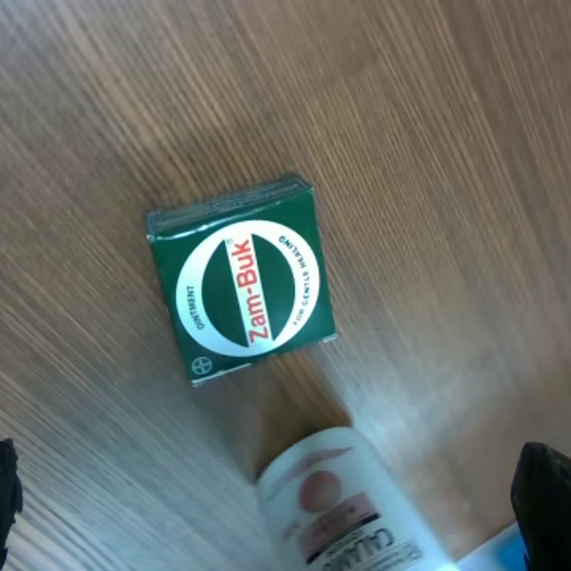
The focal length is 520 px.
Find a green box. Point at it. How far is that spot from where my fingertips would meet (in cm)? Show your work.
Where the fingertips would meet: pixel (264, 469), depth ≈ 9.5 cm
Green box: pixel (238, 252), depth ≈ 18.8 cm
Ahead = object depth - fingertip depth = 18.8 - 9.5 = 9.3 cm
Right of the fingertips ≈ -1.0 cm
Down from the fingertips ≈ -4.6 cm
Distance = sqrt(ahead^2 + right^2 + down^2) = sqrt(9.3^2 + (-1.0)^2 + (-4.6)^2) = 10.4 cm
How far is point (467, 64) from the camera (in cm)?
21.5
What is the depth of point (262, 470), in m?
0.261
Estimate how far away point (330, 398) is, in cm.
25.7
